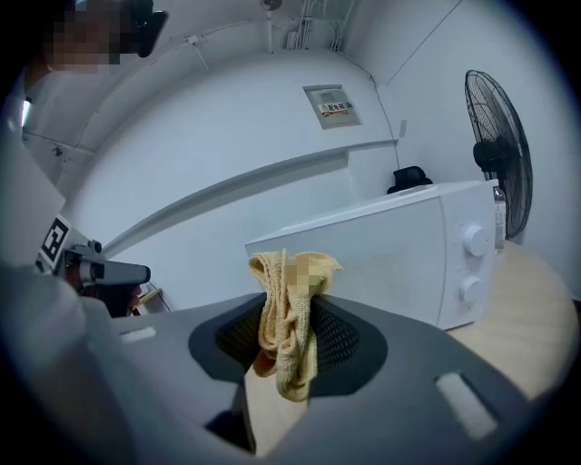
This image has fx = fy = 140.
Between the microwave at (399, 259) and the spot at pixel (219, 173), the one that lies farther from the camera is the spot at pixel (219, 173).
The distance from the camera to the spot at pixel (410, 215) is 14.4 cm.
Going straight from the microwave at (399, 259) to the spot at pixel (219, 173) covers 122.6 cm.
